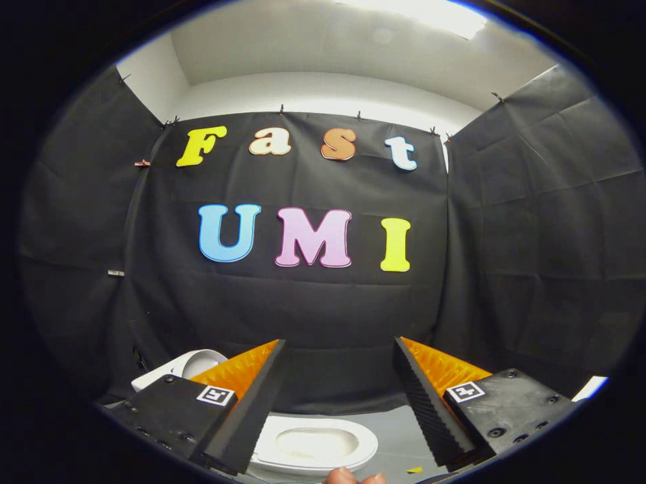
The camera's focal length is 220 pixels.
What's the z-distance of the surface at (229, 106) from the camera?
1183mm.
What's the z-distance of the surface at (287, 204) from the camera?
1052mm.
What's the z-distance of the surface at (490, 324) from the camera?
648mm.
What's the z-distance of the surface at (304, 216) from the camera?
1046mm.
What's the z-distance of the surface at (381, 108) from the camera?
1336mm.
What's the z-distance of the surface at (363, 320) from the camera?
983mm.
